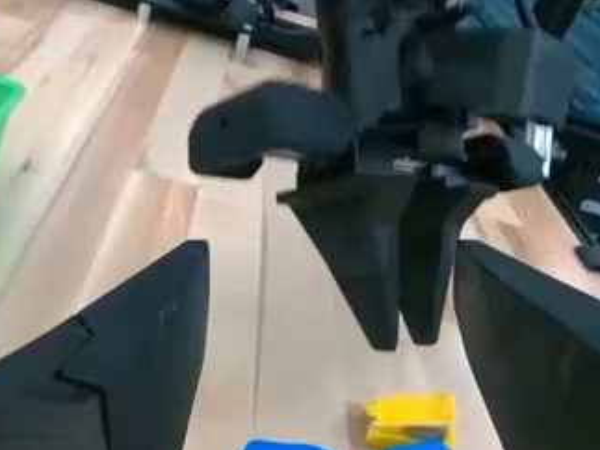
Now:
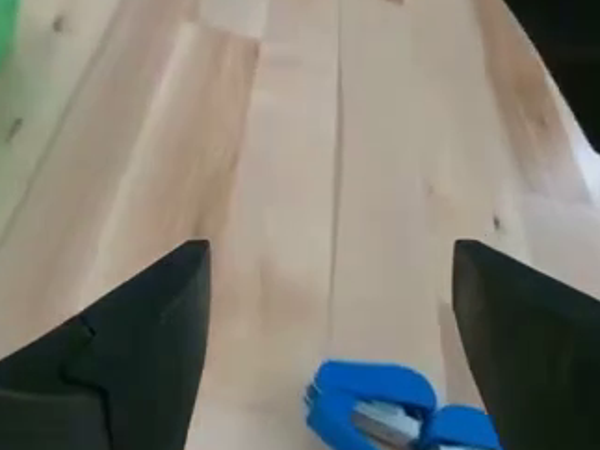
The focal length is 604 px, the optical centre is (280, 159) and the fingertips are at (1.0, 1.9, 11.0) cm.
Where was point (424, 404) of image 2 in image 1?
out of view
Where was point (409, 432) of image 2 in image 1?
out of view
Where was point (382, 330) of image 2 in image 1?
[299, 422]
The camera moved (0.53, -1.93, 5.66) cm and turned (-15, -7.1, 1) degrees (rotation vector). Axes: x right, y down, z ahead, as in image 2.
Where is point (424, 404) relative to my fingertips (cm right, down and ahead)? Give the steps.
Same point in image 1: out of view, so can't triangulate
Estimated depth: about 18.6 cm
Right of the camera = (x - centre x) * depth / focal length = (424 - 280) * 18.6 / 604 = 4.4 cm
Down from the camera = (y - centre y) * depth / focal length = (404 - 159) * 18.6 / 604 = 7.5 cm
From the fingertips = (right, down, depth) - fingertips = (4.4, 7.5, 18.6) - (1.0, 1.9, 11.0) = (3.4, 5.6, 7.6) cm
Would closing now pinch that exact spot? no
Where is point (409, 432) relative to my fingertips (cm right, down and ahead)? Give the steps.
Same point in image 1: out of view, so can't triangulate
Estimated depth: about 18.4 cm
Right of the camera = (x - centre x) * depth / focal length = (409 - 280) * 18.4 / 604 = 3.9 cm
Down from the camera = (y - centre y) * depth / focal length = (432 - 159) * 18.4 / 604 = 8.3 cm
From the fingertips = (right, down, depth) - fingertips = (3.9, 8.3, 18.4) - (1.0, 1.9, 11.0) = (2.9, 6.4, 7.4) cm
Would closing now pinch that exact spot? no
